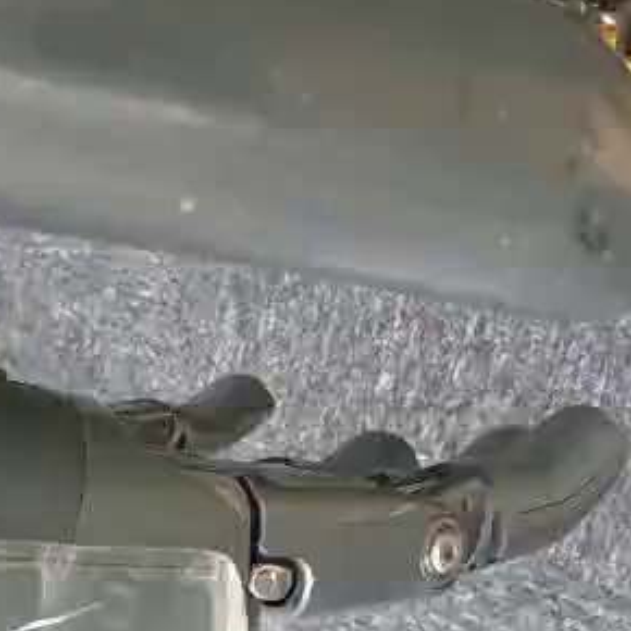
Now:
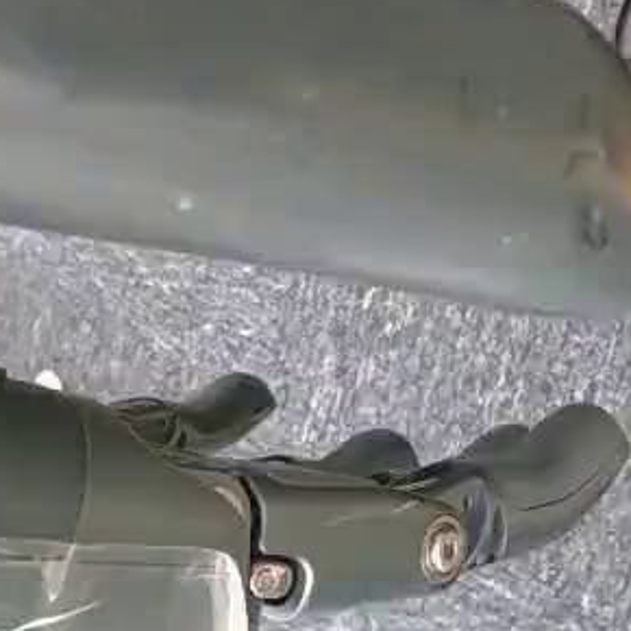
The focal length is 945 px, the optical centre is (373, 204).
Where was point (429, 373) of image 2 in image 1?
[328, 319]
